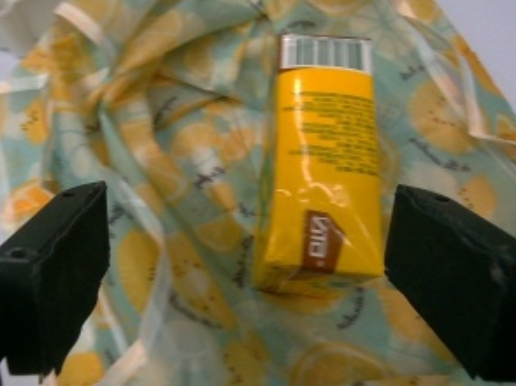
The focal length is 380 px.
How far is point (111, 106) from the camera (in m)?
0.185
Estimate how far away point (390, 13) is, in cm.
21.2
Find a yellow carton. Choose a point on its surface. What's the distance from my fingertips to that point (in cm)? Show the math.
Where the fingertips would meet: at (240, 197), depth: about 11.2 cm
Yellow carton: at (323, 158), depth: about 14.5 cm
Ahead = object depth - fingertip depth = 14.5 - 11.2 = 3.3 cm
Right of the fingertips: about 3.4 cm
Down from the fingertips: about -1.3 cm
Distance = sqrt(ahead^2 + right^2 + down^2) = sqrt(3.3^2 + 3.4^2 + (-1.3)^2) = 4.9 cm
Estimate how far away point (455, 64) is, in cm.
20.5
